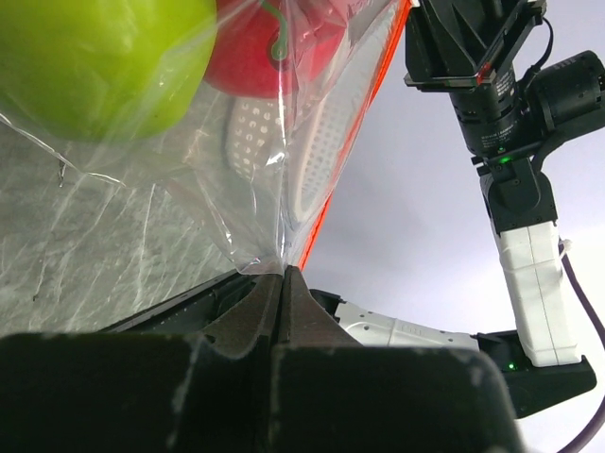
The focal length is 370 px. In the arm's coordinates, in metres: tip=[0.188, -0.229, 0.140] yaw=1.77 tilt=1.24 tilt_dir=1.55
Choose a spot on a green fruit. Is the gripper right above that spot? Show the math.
Green fruit: pixel (95, 70)
Going straight down, the gripper lands at: (25, 182)
Error right in the picture ~ 0.020 m
Error up in the picture ~ 0.063 m
Picture right, in the arm's axes = (cos(yaw), sin(yaw)) = (cos(1.77), sin(1.77)) = (-0.198, 0.980)
Picture up, in the arm's axes = (-sin(yaw), cos(yaw)) = (-0.980, -0.198)
Move = error right * picture right + error up * picture up = 0.020 * (-0.198, 0.980) + 0.063 * (-0.980, -0.198) = (-0.066, 0.007) m
Goal = tip + move = (0.188, -0.229) + (-0.066, 0.007) = (0.122, -0.222) m
Length of the move = sqrt((-0.066)**2 + 0.007**2) = 0.066 m
Lined up (within 0.02 m)? 0.066 >= 0.02, so no
